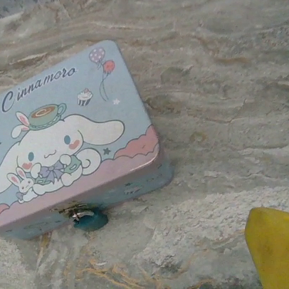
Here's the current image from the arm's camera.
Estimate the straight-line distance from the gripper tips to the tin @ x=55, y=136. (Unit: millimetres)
145 millimetres

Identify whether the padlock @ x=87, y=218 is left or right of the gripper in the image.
left

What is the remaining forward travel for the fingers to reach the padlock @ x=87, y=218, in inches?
4.3 inches

